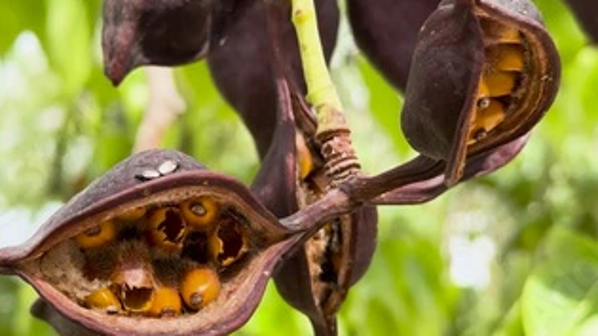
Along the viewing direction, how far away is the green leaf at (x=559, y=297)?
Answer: about 0.591 m
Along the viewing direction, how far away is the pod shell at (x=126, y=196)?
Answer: about 0.361 m
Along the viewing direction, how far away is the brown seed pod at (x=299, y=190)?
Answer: about 0.410 m
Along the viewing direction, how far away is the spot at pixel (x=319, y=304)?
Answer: about 0.413 m
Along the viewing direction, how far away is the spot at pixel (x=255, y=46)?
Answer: about 0.462 m
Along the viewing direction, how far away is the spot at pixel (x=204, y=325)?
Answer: about 0.365 m
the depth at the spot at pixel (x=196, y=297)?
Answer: about 0.375 m
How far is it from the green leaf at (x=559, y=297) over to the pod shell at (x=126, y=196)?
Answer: about 0.257 m
